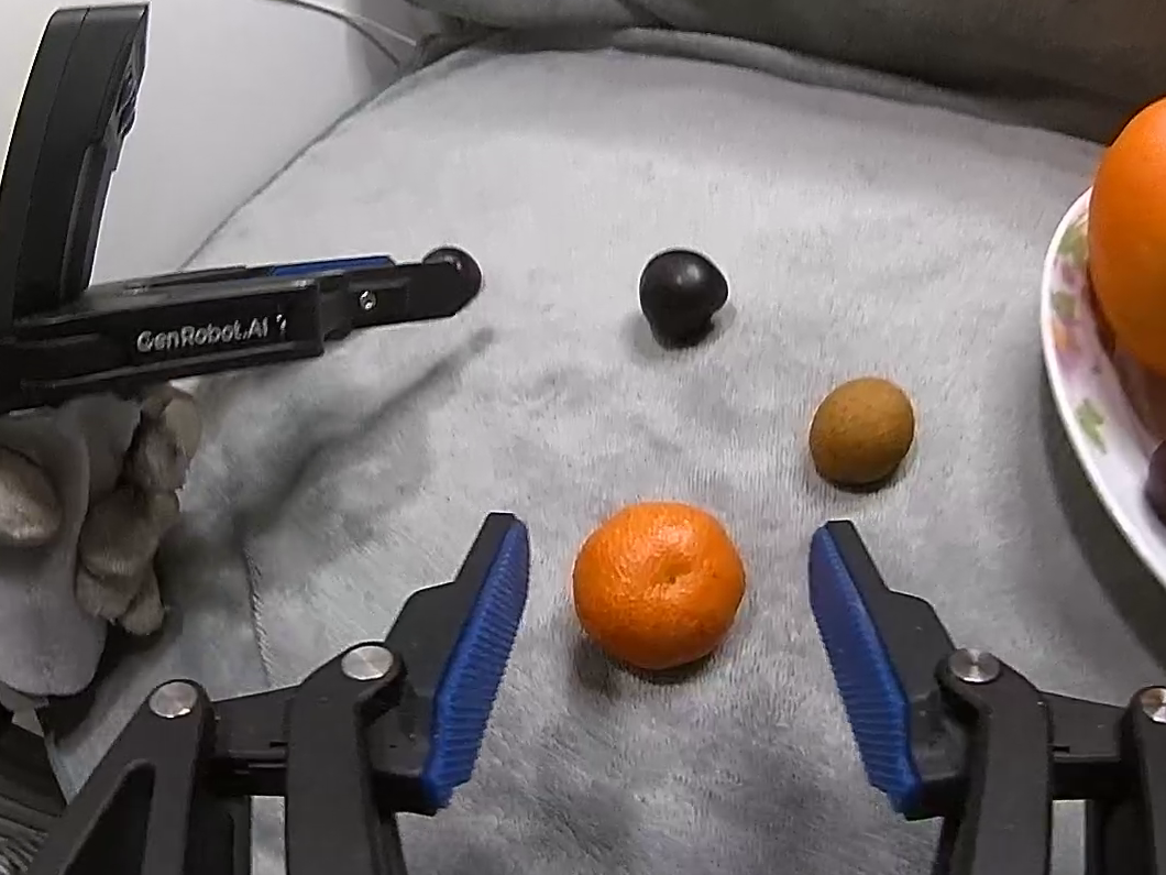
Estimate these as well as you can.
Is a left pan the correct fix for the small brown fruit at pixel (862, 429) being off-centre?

No.

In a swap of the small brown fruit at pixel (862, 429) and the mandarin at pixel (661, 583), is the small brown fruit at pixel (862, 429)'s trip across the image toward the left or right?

Left.

